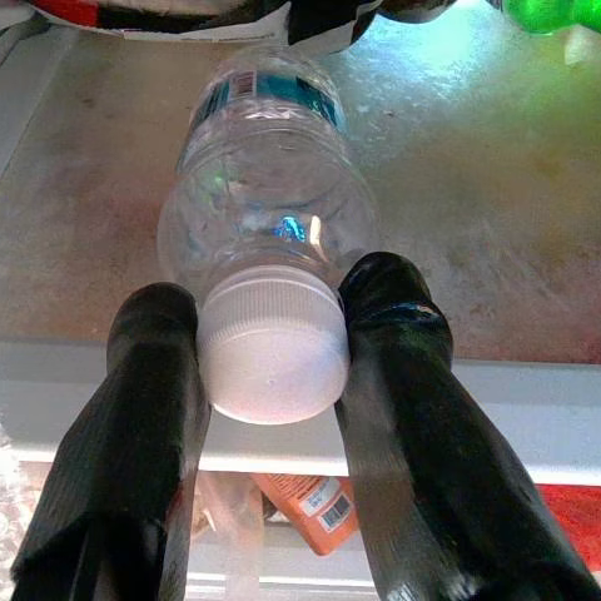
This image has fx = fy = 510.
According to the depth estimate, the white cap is 85 millimeters from the camera.
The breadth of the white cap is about 26 millimeters.
